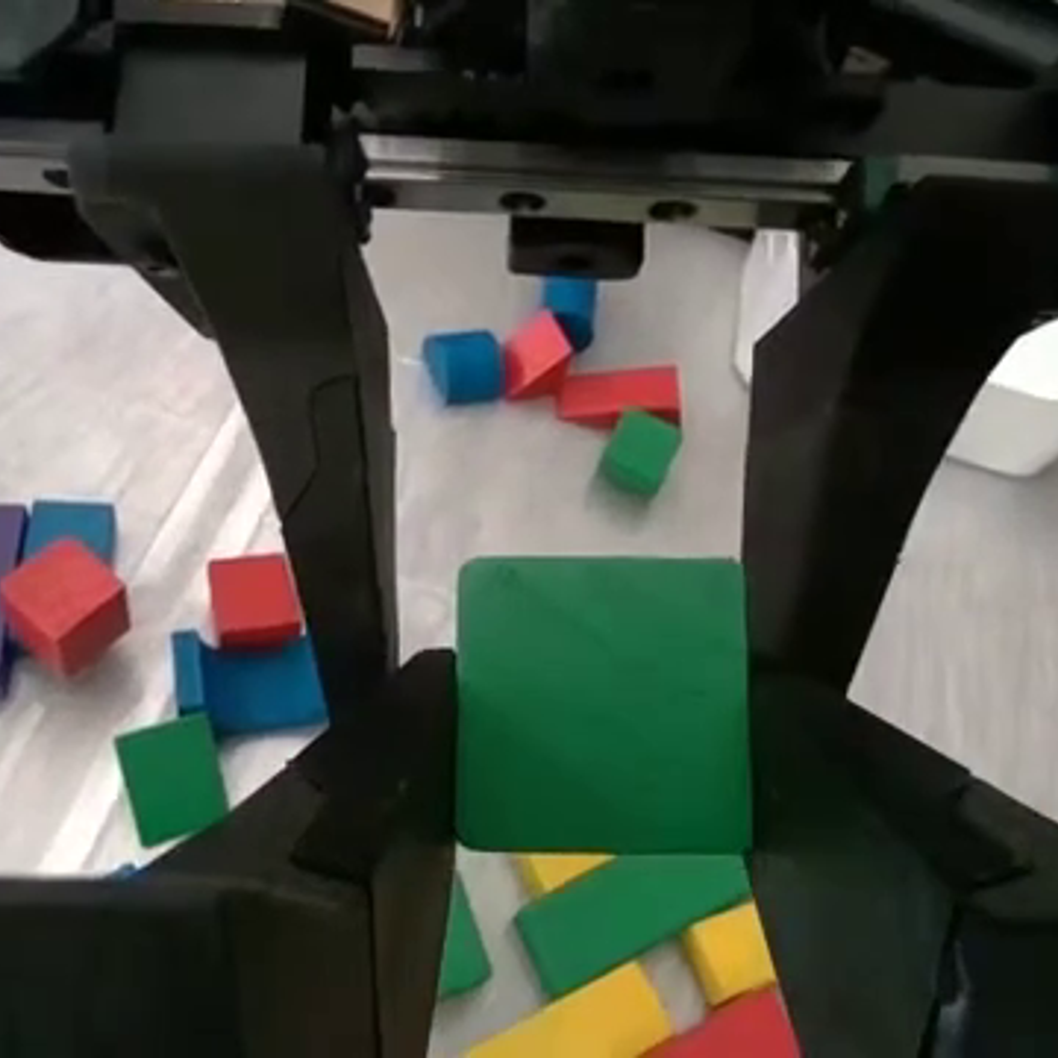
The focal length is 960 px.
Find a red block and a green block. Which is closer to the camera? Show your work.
Red block: pixel (63, 592), depth ≈ 31.7 cm
Green block: pixel (603, 745), depth ≈ 9.6 cm
Compare the depths: 9.6 < 31.7
Answer: green block
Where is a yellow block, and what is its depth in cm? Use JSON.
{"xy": [727, 953], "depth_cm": 31.8}
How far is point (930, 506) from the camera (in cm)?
48.9
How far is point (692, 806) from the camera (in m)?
0.10
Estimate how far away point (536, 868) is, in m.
0.32
